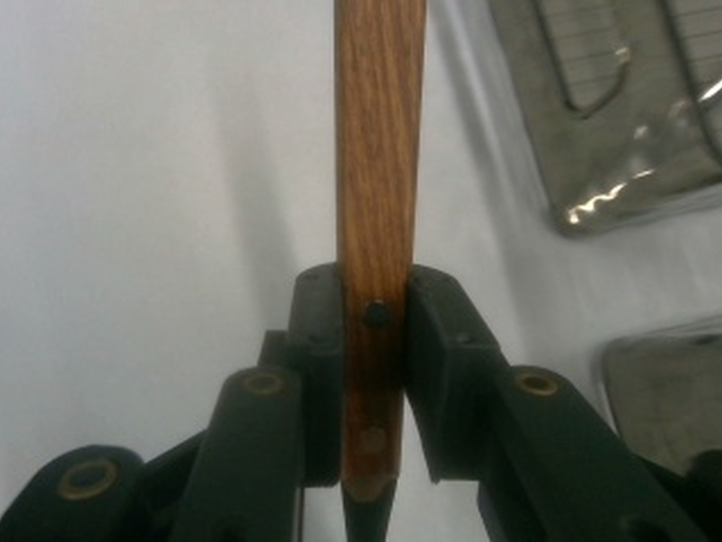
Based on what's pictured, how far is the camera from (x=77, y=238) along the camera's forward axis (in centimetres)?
17.0

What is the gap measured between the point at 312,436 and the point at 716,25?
9.62 inches

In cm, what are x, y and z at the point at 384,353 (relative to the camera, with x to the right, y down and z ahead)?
(0.4, 1.5, 8.7)

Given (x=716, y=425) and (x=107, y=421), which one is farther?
(x=107, y=421)

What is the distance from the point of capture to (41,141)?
0.174 meters

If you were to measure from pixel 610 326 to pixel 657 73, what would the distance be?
0.096 meters

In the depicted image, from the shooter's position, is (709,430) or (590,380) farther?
(590,380)

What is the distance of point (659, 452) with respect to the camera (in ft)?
0.527

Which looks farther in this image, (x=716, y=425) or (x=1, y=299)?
(x=1, y=299)

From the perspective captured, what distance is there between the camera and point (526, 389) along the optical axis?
0.224 feet

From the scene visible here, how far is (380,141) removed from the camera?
0.079 m

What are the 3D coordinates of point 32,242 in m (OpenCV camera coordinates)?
(-0.118, -0.010, 0.168)

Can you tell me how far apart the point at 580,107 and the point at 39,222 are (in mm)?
189

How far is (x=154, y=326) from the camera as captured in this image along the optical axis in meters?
0.169

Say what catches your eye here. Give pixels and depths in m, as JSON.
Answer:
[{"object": "brown riveted handle", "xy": [375, 226], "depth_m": 0.082}]

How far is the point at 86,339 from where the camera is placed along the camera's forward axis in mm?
166

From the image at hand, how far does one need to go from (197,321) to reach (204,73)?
0.314 feet

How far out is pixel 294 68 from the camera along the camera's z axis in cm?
19.0
